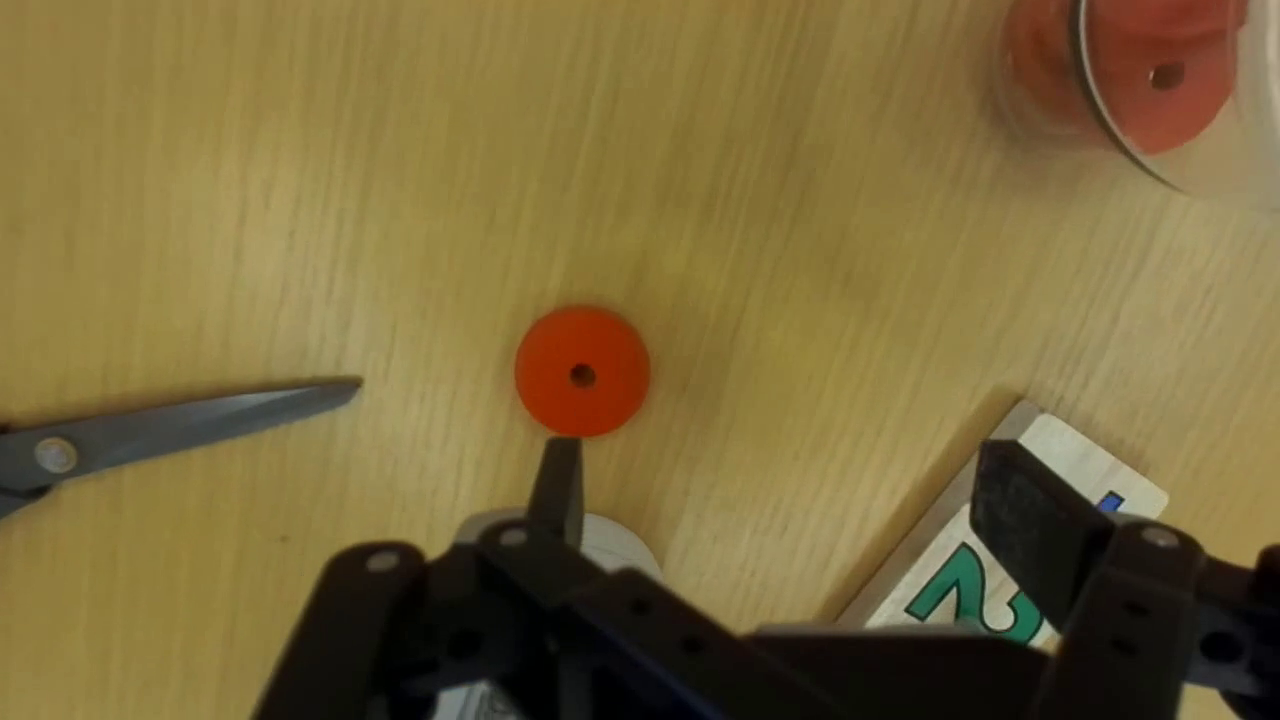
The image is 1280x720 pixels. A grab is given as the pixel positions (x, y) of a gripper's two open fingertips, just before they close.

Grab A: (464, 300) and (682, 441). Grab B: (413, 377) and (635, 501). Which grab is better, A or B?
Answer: A

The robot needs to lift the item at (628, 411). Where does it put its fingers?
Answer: [[478, 352], [686, 372]]

